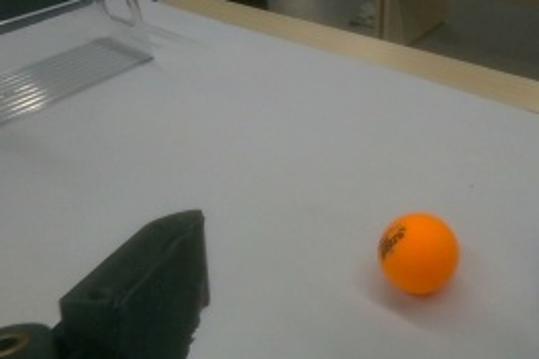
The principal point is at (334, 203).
In centimetres, what is the displacement from the camera's optical center to the ball? Use the axes x forward, y right, z down. Answer: (21.0, 4.0, 2.4)
